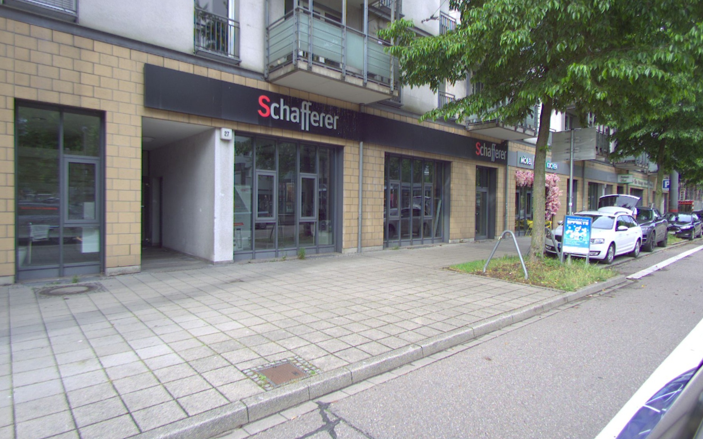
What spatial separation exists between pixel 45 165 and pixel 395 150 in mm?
9214

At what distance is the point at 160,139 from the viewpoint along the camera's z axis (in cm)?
1044

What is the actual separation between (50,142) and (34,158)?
2.31m

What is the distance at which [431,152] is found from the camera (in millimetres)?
13639

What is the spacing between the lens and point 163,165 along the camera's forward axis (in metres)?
11.3

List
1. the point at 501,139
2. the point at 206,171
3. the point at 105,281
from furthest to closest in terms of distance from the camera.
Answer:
the point at 501,139 > the point at 206,171 > the point at 105,281

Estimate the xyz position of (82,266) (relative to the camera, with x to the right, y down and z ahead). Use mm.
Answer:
(-5053, 851, 7258)

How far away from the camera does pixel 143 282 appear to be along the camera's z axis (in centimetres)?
670

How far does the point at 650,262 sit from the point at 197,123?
42.8ft

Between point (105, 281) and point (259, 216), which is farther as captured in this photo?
point (259, 216)

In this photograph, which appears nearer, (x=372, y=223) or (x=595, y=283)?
(x=595, y=283)

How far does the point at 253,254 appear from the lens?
31.7 ft

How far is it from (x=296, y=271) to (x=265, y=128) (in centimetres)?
349

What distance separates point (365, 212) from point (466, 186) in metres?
5.44

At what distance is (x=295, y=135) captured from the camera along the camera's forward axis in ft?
32.4

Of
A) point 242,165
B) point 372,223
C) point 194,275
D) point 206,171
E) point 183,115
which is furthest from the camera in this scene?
point 242,165

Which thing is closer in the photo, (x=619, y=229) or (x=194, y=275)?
(x=194, y=275)

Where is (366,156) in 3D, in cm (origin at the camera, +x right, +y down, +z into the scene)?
(43, -179, 1157)

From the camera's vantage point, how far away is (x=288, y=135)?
9.75 meters

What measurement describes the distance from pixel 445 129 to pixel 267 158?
7590 mm

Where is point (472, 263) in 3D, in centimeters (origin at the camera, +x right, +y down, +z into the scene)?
(293, 102, 968)

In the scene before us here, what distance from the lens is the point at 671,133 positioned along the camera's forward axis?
57.9 ft

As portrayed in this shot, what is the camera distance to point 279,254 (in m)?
10.1
